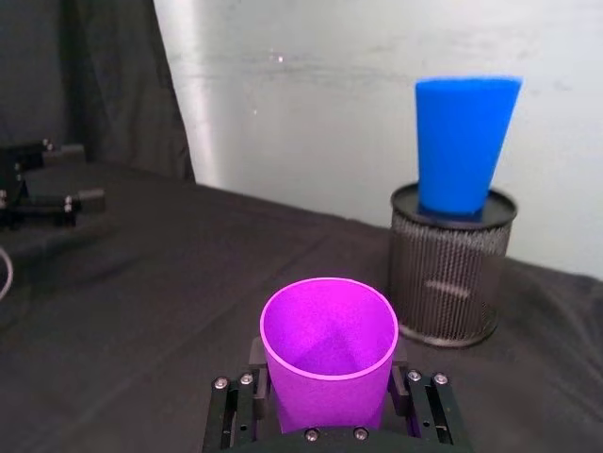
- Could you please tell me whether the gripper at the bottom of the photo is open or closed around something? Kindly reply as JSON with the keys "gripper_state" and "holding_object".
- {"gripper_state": "closed around an object", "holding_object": true}
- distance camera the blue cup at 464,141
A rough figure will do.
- 220 mm
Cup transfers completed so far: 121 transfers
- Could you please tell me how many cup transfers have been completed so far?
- 121 transfers
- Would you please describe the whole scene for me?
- A robot gripper is at the bottom of the view with a purple cup between its fingers, above a surface covered in dark cloth. Behind it, a blue cup rests on top of an upturned black mesh holder, in front of a pale grey wall. Part of another black mechanical device is visible at the left edge, near a dark curtain.
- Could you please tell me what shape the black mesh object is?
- It is roughly cylindrical.
